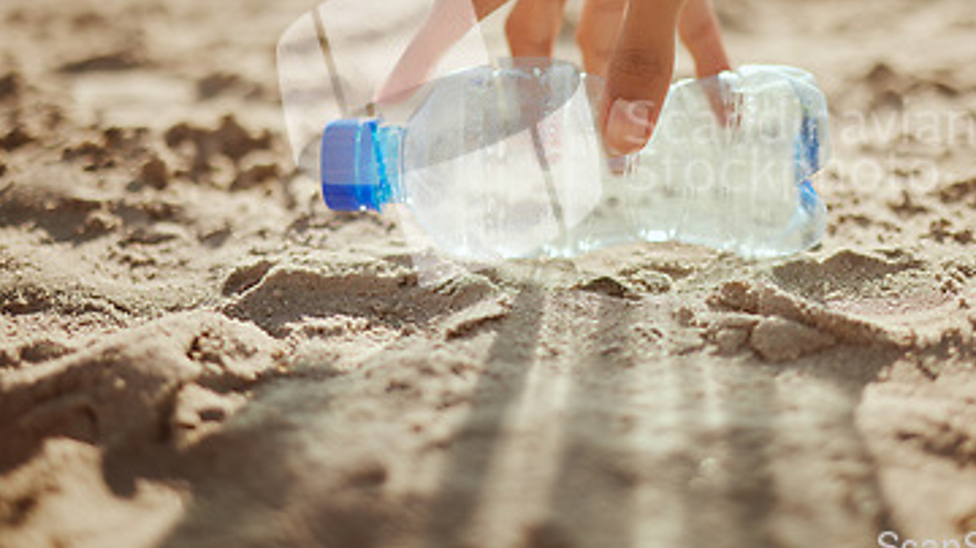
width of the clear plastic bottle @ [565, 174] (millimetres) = 67
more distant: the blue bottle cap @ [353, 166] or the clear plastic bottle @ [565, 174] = clear plastic bottle
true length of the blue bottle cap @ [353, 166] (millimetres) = 28
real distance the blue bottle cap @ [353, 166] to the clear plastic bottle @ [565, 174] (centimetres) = 11.0
